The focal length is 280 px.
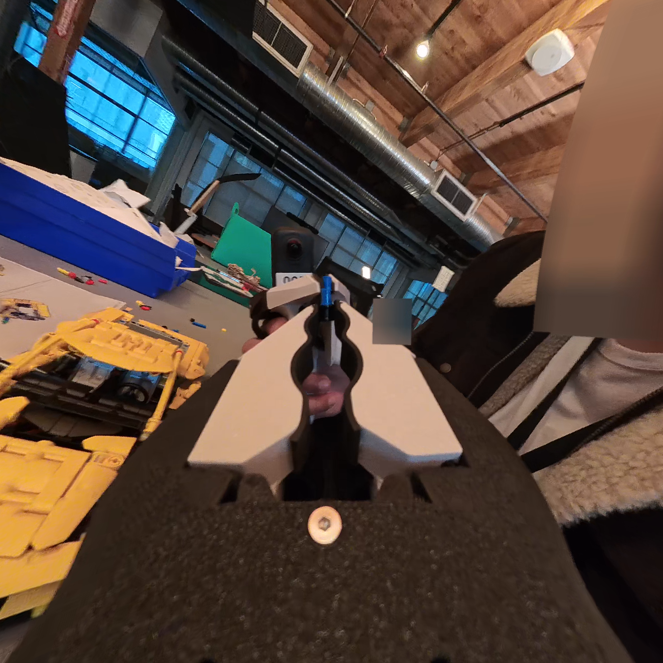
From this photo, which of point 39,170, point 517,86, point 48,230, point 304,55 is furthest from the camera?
point 304,55

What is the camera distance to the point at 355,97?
12.247 ft

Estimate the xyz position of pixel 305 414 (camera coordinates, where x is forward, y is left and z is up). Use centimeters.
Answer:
(7.5, 0.7, -2.3)

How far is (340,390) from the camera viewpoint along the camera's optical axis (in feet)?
0.86

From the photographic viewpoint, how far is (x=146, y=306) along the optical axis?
45.3 centimetres

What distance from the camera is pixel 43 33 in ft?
12.78

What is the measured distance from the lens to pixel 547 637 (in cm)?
3.8

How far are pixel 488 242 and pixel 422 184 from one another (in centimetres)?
138.9

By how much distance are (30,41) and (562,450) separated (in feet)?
23.05

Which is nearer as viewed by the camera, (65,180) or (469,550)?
(469,550)

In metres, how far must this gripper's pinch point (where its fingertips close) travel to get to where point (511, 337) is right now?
0.26

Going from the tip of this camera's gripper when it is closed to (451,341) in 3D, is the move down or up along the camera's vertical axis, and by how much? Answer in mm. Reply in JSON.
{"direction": "down", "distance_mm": 28}

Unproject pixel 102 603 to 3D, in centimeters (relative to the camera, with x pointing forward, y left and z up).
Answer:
(4.1, 3.4, -4.0)

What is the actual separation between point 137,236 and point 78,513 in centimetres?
46.8

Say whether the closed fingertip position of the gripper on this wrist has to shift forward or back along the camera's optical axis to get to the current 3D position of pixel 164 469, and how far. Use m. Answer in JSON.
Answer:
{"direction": "back", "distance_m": 0.091}

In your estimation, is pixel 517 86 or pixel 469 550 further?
pixel 517 86

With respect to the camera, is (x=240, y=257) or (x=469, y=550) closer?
(x=469, y=550)

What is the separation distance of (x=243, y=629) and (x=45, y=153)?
1.72m

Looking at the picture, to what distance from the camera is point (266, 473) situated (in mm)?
67

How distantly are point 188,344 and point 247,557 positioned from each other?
0.31 metres

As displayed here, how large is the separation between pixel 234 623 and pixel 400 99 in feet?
16.01

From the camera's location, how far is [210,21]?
9.168ft

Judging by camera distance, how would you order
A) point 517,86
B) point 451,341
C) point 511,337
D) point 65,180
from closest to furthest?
point 511,337
point 451,341
point 65,180
point 517,86

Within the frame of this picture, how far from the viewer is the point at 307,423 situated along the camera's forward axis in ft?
0.25

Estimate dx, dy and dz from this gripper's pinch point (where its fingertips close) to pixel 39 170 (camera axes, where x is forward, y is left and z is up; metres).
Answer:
(0.320, 0.497, 0.259)

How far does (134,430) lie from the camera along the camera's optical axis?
7.13 inches

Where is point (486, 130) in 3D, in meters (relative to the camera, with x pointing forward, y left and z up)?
(3.281, -1.827, 2.376)
